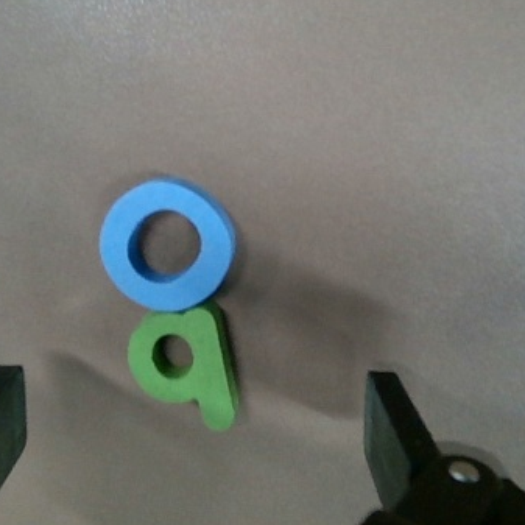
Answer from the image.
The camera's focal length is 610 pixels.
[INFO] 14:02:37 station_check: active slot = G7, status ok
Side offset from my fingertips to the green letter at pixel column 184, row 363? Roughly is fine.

It's 3 mm to the left.

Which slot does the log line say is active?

The log line says the active slot is G7.

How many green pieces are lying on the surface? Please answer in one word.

One

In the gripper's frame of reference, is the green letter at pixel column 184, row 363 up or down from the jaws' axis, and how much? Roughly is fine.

Go 12 mm up.

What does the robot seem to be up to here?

It seems to be getting ready to pick up or move the colourful pieces on the flat surface.

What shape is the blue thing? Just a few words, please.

A round ring

